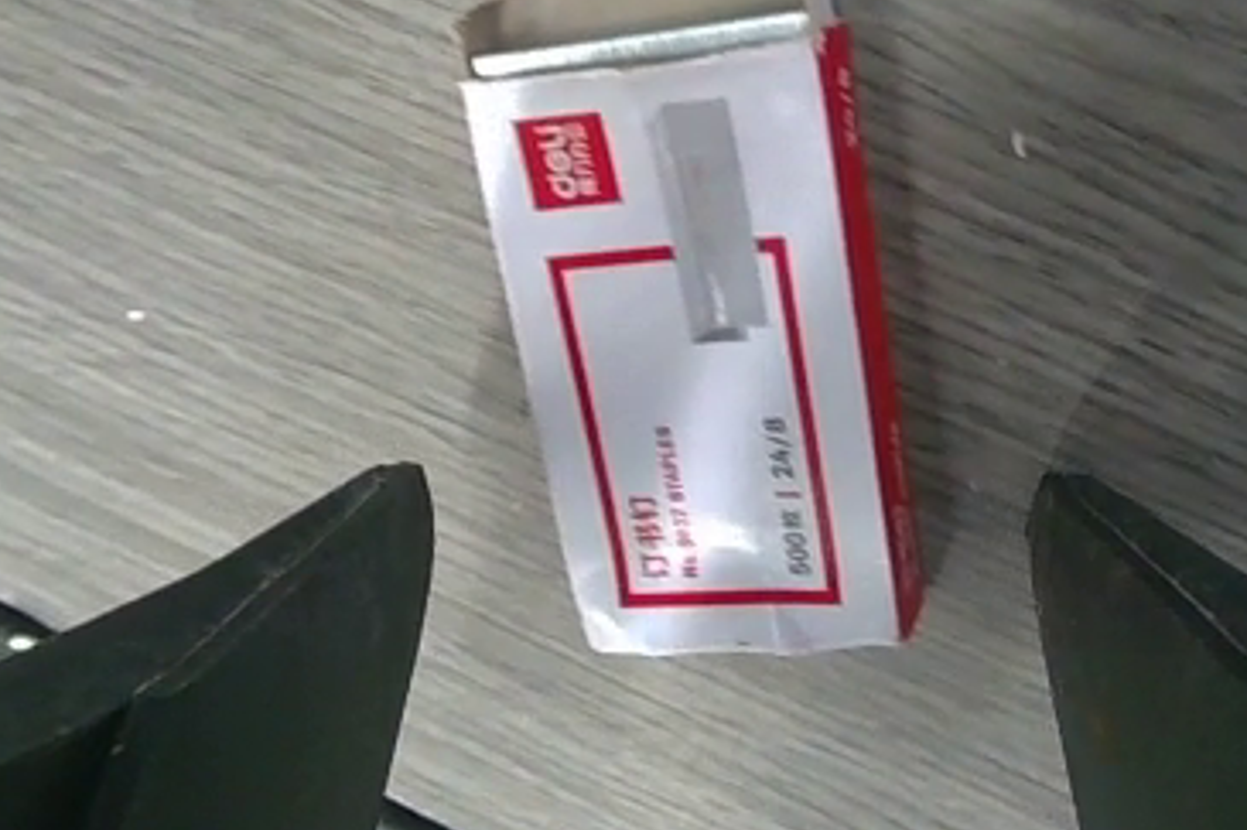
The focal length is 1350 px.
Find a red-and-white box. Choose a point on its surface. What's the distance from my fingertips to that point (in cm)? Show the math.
Where the fingertips would meet: at (727, 504), depth ≈ 14.9 cm
Red-and-white box: at (664, 87), depth ≈ 13.3 cm
Forward = object depth - fingertip depth = 13.3 - 14.9 = -1.6 cm
Right of the fingertips ≈ -0.6 cm
Down from the fingertips ≈ -4.3 cm
Straight-line distance = sqrt(forward^2 + right^2 + down^2) = sqrt((-1.6)^2 + (-0.6)^2 + (-4.3)^2) = 4.6 cm
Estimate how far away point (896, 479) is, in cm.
14.9
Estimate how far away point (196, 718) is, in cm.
8.9
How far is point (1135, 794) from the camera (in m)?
0.112
